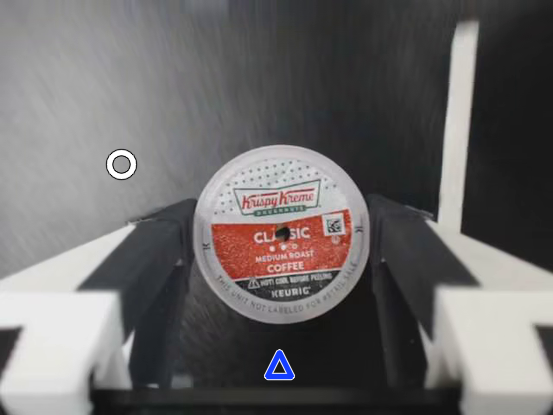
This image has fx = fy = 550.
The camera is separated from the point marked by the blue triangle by 7.9 in.
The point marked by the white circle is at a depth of 7.9 in.
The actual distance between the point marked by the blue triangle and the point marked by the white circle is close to 3.7 in.
